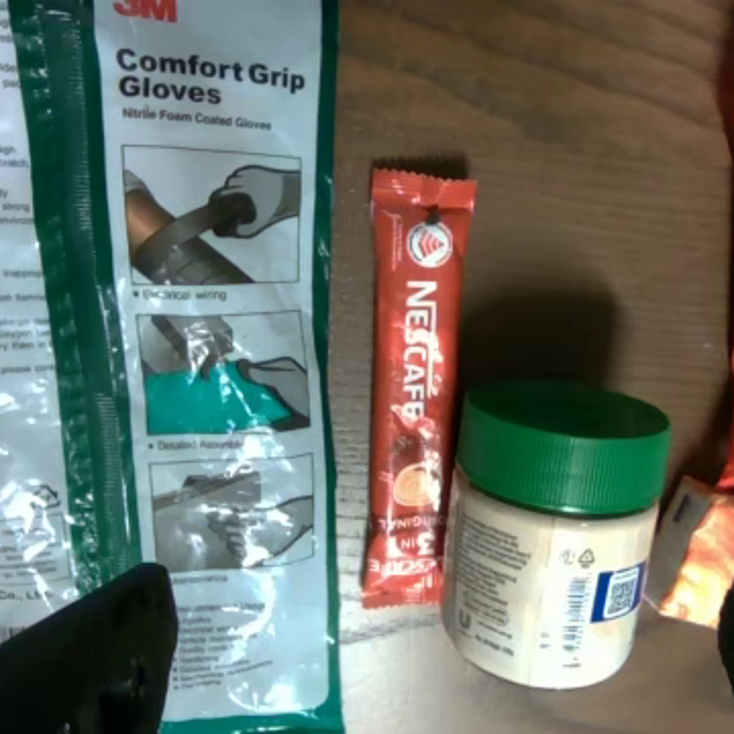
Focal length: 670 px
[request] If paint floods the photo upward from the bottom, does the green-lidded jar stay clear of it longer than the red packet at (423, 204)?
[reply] no
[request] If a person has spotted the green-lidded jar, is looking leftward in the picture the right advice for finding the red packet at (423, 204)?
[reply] yes
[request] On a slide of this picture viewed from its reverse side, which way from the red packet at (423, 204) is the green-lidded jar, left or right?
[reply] left
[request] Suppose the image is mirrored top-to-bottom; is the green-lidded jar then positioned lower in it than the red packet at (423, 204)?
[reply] no
